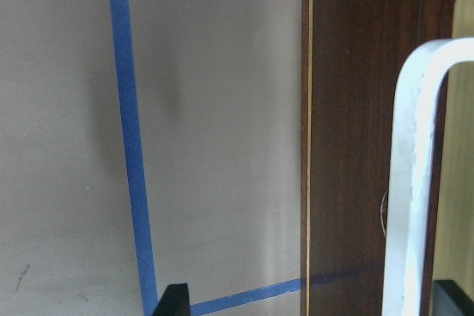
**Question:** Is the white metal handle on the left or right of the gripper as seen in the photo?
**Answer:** Right

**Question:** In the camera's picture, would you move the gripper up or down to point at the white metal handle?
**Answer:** Up

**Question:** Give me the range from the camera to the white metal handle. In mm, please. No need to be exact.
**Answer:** Approximately 124 millimetres

